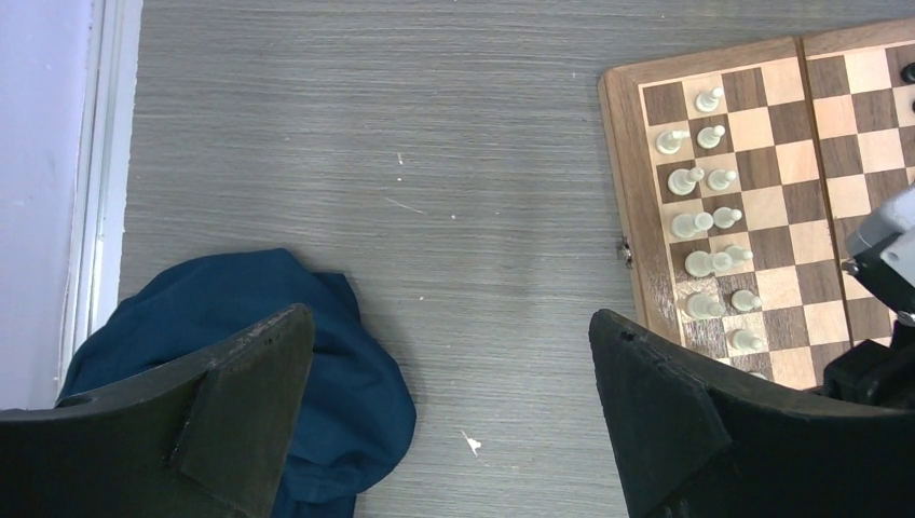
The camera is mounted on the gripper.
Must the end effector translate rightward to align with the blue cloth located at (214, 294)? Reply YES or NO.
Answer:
NO
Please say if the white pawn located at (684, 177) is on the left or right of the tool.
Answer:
Right
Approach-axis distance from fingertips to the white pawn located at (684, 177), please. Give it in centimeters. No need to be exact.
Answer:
Roughly 18 centimeters
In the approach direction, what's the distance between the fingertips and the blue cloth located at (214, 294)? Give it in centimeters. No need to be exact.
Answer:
Roughly 12 centimeters
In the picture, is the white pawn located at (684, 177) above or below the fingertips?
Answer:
Above
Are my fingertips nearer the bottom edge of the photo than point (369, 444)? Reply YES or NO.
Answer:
NO
